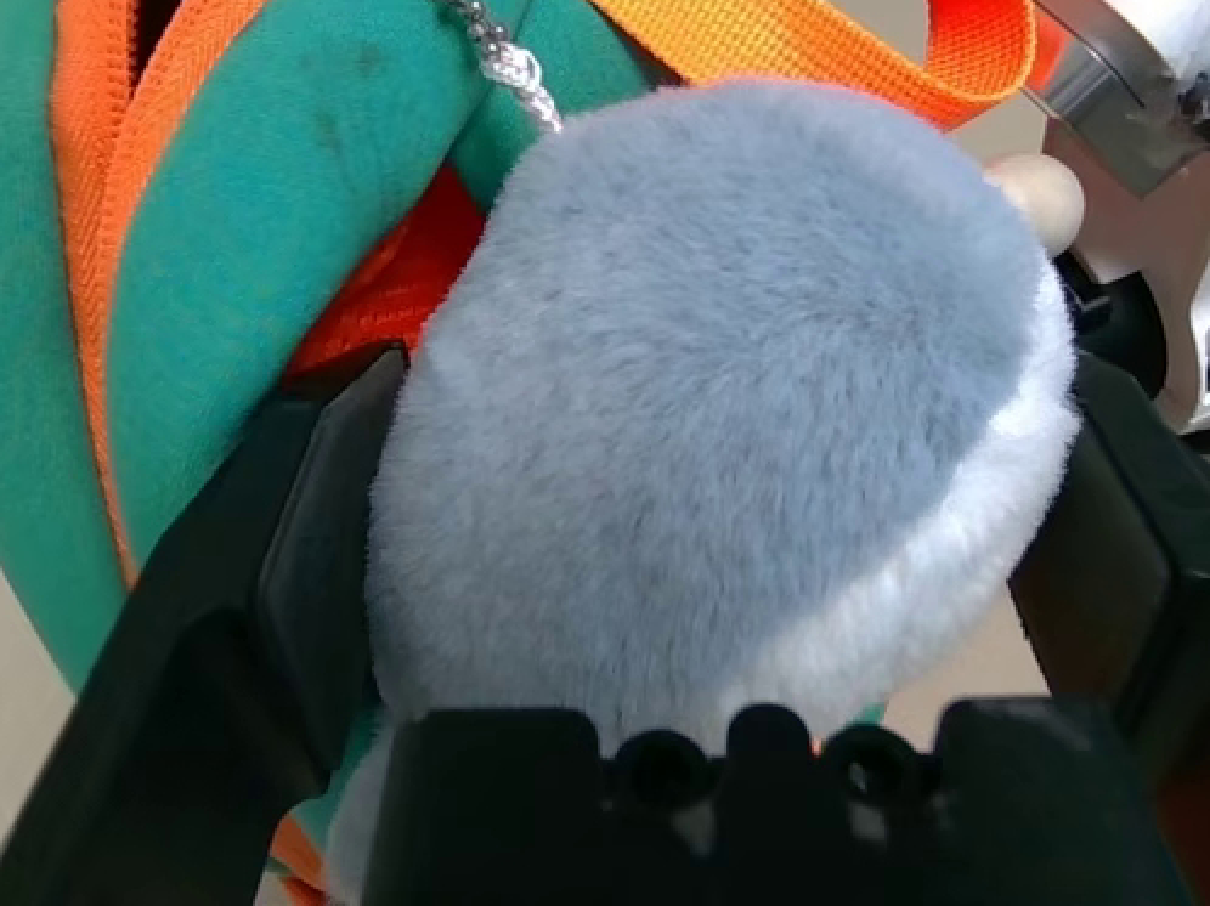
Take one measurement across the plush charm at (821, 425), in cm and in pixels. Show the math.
True size ≈ 6.2 cm
Opposite edges: (405, 391), (1068, 446)
Size in the image = √((1068 - 405)² + (446 - 391)²) = 665 px
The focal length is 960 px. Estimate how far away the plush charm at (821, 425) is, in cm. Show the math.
Distance = focal length × true size / size in the image = 960 × 6.2 / 665 = 9.0 cm
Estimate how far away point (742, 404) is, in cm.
8.3
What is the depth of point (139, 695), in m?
0.068
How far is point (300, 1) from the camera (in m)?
0.093
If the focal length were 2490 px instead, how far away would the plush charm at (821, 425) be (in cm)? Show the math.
Distance = focal length × true size / size in the image = 2490 × 6.2 / 665 = 23.2 cm
